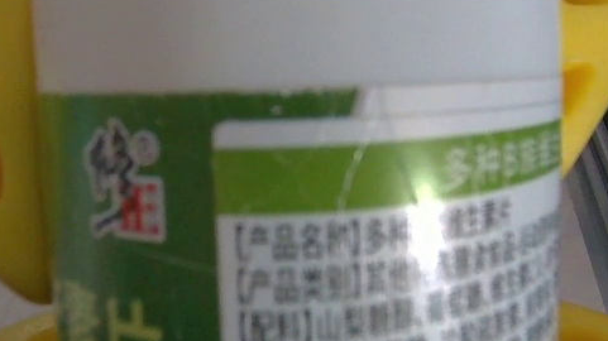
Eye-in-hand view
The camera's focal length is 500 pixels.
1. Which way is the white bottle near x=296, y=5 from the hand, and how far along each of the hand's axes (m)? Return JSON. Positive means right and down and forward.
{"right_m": -0.002, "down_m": -0.063, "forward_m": -0.029}
